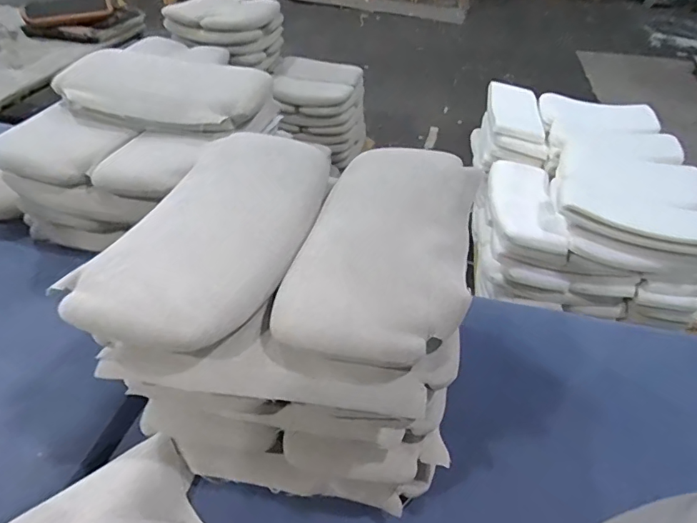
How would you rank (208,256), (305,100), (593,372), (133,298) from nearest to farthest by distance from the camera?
(133,298) < (208,256) < (593,372) < (305,100)

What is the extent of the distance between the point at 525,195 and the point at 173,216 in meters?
1.314

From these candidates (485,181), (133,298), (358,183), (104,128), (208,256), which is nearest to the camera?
(133,298)

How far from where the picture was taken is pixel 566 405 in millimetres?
833

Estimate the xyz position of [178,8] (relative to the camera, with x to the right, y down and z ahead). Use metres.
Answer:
(-0.799, -1.202, 2.361)

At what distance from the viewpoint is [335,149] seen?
2485 mm

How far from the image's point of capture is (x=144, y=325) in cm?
53.8

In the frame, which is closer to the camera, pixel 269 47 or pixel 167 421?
pixel 167 421

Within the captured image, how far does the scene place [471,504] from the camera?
70.8cm

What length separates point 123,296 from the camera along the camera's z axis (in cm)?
56.0

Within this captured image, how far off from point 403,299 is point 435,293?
42mm

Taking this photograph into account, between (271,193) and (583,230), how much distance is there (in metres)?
0.998

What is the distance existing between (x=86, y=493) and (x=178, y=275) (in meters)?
0.330

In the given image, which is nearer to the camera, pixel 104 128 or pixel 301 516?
pixel 301 516

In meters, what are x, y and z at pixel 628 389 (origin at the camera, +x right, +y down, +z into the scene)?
(0.533, 0.243, 0.878)

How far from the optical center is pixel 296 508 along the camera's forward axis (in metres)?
0.697

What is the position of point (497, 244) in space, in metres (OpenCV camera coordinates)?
(0.471, -0.053, 1.488)

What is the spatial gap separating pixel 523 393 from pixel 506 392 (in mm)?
31

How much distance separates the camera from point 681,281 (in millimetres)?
1346

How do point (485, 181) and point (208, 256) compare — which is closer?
point (208, 256)

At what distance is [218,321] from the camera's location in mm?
566

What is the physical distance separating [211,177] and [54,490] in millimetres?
491

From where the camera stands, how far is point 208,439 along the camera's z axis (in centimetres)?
69.0
